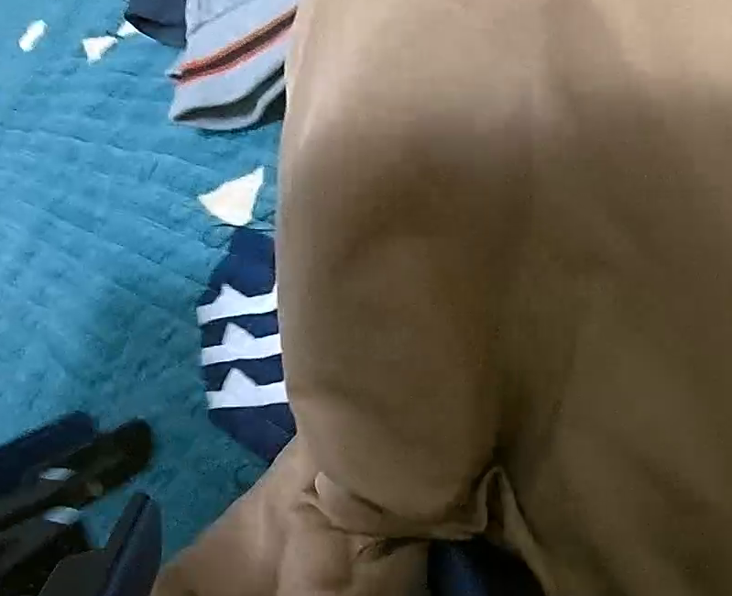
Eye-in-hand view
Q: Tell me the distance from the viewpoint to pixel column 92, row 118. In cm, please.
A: About 35.2 centimetres from the camera.
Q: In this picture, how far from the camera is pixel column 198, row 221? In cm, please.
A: Looks like 26.9 centimetres.
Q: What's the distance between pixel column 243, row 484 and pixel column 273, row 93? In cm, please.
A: It comes to 16.6 centimetres.
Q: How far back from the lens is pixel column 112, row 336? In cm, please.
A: About 27.1 centimetres.
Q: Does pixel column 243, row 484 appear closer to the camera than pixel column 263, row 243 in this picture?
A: Yes
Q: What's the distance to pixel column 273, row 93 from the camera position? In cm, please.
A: It's about 23.5 centimetres away.
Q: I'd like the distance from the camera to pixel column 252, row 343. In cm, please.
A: Somewhere near 23.2 centimetres.
